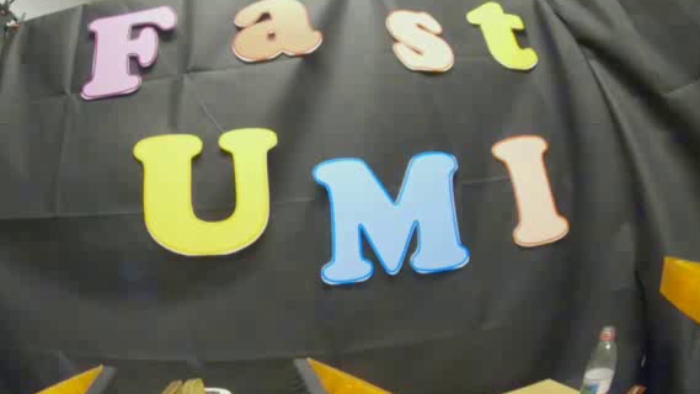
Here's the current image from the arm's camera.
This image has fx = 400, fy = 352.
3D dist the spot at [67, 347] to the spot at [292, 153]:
0.830 m
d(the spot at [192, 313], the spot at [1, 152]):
0.839 m
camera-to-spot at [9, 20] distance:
0.943 m
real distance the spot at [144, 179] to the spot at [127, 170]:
0.063 m
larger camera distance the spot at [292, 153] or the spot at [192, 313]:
the spot at [292, 153]
